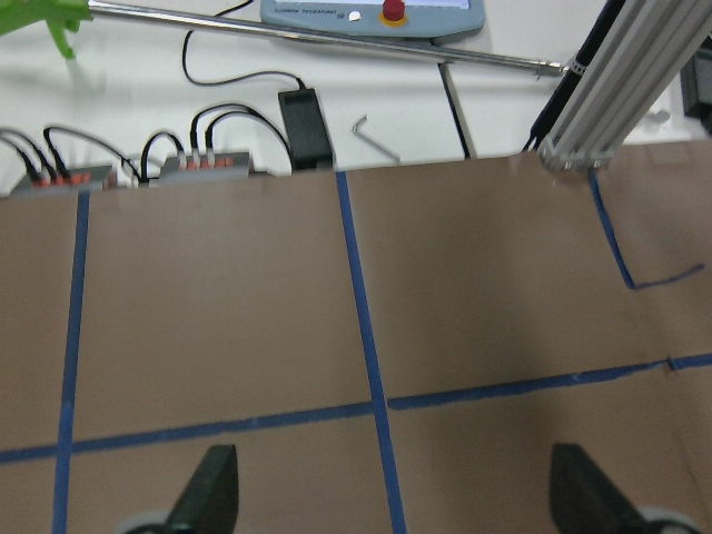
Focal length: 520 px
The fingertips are 251 millimeters off the table.
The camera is 420 millimeters above the table.
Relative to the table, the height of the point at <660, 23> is 178 millimeters.
